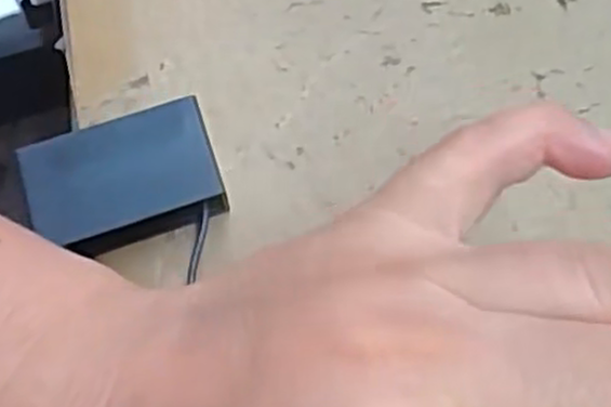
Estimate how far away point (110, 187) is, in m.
0.202
